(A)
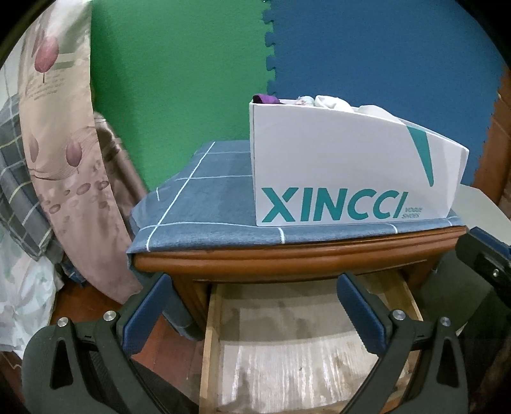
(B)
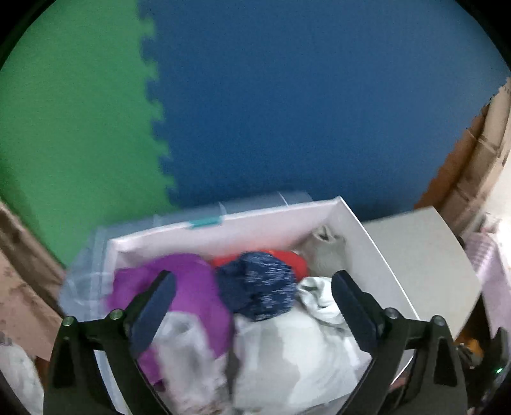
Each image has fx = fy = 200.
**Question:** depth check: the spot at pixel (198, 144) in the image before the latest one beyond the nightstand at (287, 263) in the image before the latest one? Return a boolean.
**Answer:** True

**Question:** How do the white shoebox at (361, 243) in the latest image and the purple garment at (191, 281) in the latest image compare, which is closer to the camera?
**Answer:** The purple garment

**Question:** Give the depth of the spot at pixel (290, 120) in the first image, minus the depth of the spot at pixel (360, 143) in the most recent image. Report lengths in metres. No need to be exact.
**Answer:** -0.26 m

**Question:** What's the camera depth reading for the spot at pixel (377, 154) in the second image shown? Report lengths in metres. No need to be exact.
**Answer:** 0.43 m

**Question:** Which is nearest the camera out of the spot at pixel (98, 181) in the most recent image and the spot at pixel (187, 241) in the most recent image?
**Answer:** The spot at pixel (187, 241) in the most recent image

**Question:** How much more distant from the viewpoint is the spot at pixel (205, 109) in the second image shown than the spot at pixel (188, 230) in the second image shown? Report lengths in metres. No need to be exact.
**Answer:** 0.08 m

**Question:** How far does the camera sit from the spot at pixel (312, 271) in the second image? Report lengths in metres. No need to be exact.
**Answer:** 0.25 m

